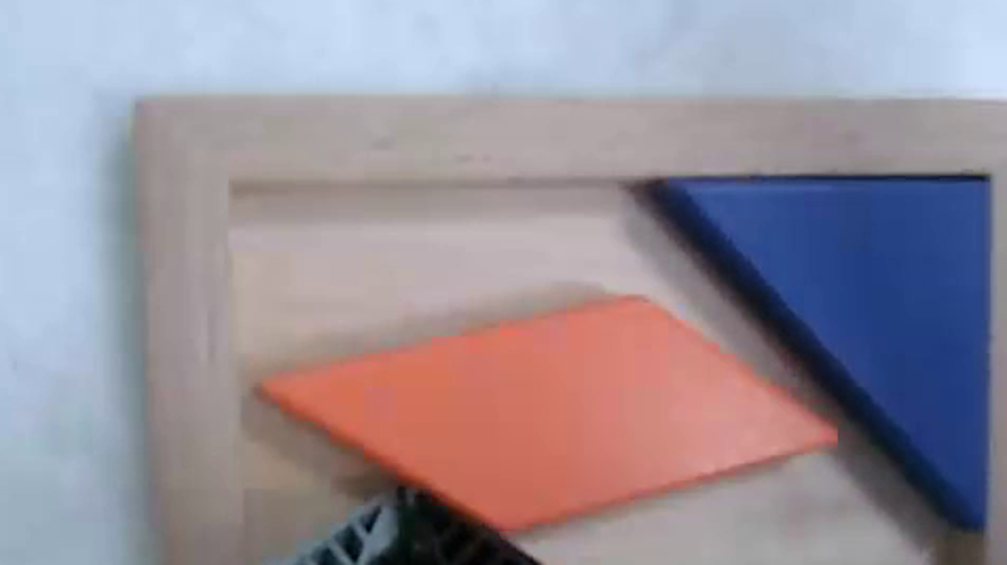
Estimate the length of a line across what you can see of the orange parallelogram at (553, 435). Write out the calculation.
True size ≈ 2.9 cm
Edges: (526, 315), (573, 517)
Apparent size = √((573 − 526)² + (517 − 315)²) = 207 px
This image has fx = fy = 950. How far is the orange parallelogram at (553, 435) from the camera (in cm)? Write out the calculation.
Distance from the camera = focal length × true size / apparent size = 950 × 2.9 / 207 = 13.3 cm
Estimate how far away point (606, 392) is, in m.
0.137
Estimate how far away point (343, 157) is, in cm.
12.8
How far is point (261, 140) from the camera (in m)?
0.126
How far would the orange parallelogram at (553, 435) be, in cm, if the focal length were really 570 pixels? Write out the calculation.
Distance from the camera = focal length × true size / apparent size = 570 × 2.9 / 207 = 8.0 cm
